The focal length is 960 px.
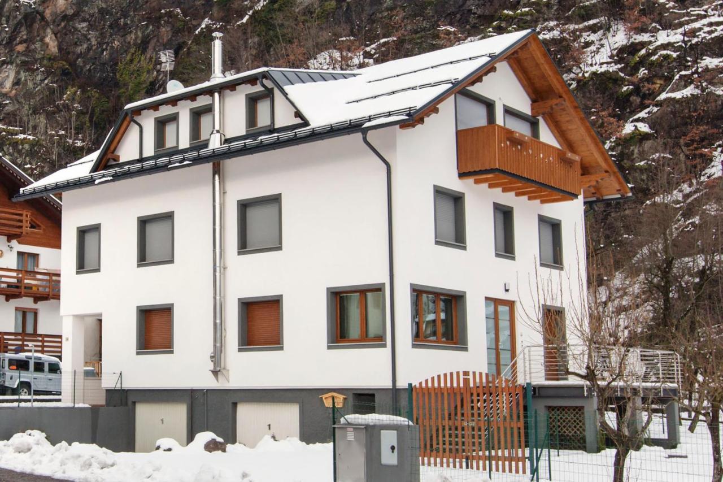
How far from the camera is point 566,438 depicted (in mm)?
22297

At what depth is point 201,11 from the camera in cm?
6531

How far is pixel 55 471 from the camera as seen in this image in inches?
618

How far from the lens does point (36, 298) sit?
129 feet

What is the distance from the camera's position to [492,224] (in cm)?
2450

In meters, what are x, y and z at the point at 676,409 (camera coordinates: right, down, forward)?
(7.86, 4.20, 24.02)

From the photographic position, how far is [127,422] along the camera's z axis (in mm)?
25750

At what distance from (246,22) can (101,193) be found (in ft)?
123

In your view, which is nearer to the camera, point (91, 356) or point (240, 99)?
point (240, 99)

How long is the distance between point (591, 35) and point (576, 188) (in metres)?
29.5

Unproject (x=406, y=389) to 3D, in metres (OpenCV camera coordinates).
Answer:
(0.99, 3.22, 20.94)

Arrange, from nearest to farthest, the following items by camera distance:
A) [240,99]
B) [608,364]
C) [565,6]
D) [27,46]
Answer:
[608,364] → [240,99] → [565,6] → [27,46]

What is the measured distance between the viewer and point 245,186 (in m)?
24.1

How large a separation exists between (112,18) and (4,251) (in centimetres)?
3000

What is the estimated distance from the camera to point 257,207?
24000mm

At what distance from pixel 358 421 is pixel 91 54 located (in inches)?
2224

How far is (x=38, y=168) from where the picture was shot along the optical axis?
59.6m

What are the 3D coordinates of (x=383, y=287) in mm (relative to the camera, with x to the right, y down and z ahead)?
(482, 1039, 21328)

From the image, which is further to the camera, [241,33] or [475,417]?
[241,33]

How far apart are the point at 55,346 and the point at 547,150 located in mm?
22324

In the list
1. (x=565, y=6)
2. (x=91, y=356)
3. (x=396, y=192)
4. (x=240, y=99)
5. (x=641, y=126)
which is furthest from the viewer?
(x=565, y=6)

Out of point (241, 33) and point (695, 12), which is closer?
point (695, 12)

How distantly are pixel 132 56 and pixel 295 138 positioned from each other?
45284 millimetres
